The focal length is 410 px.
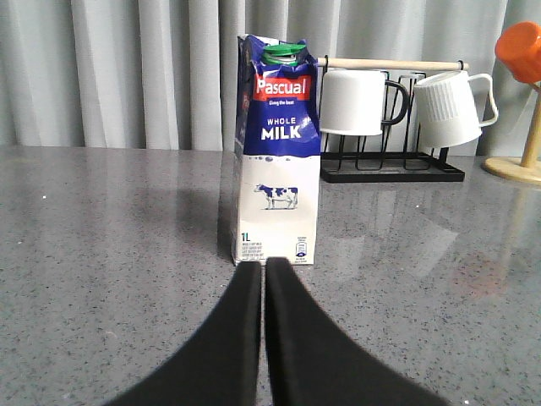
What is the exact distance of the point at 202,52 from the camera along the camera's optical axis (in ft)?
2.338

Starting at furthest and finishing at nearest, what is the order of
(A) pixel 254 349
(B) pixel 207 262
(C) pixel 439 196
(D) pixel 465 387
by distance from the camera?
(C) pixel 439 196
(B) pixel 207 262
(D) pixel 465 387
(A) pixel 254 349

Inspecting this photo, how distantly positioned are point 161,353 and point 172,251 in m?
0.138

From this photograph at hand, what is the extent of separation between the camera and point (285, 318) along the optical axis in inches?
3.29

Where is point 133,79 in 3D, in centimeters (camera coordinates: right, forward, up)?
(-24.5, 74.0, 18.7)

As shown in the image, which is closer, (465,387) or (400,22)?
(465,387)

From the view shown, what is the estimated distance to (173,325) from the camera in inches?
11.81

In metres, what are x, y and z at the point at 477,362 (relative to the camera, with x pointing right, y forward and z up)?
(0.138, 0.279, -0.119)

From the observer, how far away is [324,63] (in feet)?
2.057

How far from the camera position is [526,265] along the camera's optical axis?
41.0 cm

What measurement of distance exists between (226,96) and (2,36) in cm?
37.6

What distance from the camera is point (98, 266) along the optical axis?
1.223ft

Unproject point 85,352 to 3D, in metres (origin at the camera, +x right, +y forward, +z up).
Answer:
(-0.121, 0.273, -0.110)

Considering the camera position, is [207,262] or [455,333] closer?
[455,333]

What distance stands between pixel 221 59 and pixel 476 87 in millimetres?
413

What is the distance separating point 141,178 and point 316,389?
0.577m

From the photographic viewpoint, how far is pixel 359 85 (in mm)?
568

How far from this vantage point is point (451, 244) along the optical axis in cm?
44.9

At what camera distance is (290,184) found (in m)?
0.354

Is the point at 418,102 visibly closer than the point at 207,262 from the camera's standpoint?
No

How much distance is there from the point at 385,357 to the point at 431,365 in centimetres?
3.0

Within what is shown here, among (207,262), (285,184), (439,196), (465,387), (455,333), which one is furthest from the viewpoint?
(439,196)

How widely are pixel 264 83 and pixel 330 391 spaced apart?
11.18 inches
